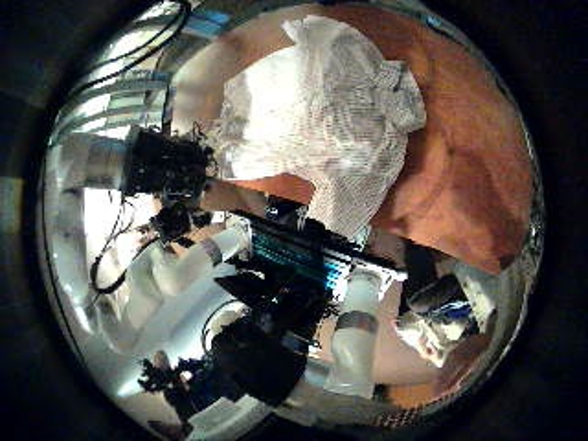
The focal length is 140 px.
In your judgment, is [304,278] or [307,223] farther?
[307,223]

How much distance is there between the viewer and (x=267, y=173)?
27.1 cm

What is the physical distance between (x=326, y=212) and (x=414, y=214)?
17.2cm

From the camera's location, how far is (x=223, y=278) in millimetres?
443

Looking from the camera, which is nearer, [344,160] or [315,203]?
[344,160]

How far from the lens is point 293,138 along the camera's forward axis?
0.820ft

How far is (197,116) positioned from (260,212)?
3.356 ft

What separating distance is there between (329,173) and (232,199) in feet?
4.769

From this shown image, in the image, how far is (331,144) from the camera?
0.715 ft

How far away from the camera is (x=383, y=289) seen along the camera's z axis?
306 millimetres

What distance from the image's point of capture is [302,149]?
24.2cm

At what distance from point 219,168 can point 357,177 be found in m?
0.314

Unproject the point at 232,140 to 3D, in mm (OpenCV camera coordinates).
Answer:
(-137, -187, 299)

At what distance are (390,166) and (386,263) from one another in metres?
0.263

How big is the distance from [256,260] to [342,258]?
329 millimetres

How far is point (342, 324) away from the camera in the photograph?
0.228m

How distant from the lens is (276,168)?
25.6cm

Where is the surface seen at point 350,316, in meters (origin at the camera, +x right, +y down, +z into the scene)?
(0.127, 0.208, 0.233)

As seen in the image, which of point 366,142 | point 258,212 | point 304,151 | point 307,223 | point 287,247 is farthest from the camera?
point 258,212

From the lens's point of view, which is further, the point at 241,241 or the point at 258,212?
the point at 258,212

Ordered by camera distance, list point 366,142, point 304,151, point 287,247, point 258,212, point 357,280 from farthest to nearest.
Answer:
point 258,212
point 287,247
point 357,280
point 304,151
point 366,142

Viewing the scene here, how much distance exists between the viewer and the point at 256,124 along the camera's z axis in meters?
0.273

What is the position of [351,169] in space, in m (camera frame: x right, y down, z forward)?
(0.108, -0.080, 0.217)
